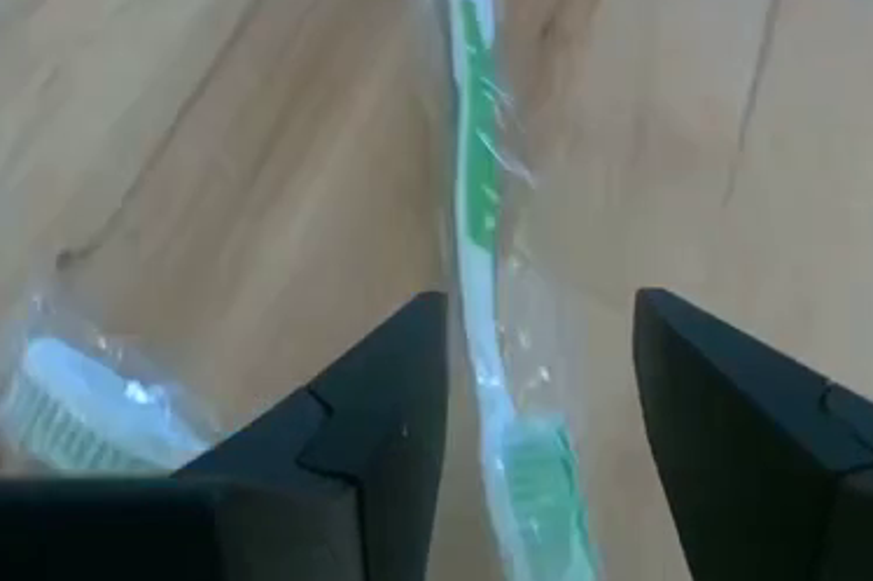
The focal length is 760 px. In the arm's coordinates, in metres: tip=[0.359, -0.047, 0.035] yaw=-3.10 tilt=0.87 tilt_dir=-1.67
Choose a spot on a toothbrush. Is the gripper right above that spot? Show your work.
Toothbrush: pixel (535, 502)
Spot straight below the gripper: (495, 394)
Error right in the image ≈ 0.006 m
Error up in the image ≈ -0.020 m
Image right, in the arm's axes = (cos(yaw), sin(yaw)) = (cos(-3.10), sin(-3.10)) = (-0.999, -0.042)
Image up, in the arm's axes = (-sin(yaw), cos(yaw)) = (0.042, -0.999)
Move = error right × image right + error up × image up = 0.006 × (-0.999, -0.042) + (-0.020) × (0.042, -0.999) = (-0.007, 0.020) m
New position = tip + move = (0.359, -0.047) + (-0.007, 0.020) = (0.352, -0.027) m
Length of the move = √((-0.007)² + 0.020²) = 0.021 m
Lined up (within 0.02 m)? 0.021 ≥ 0.02, so no
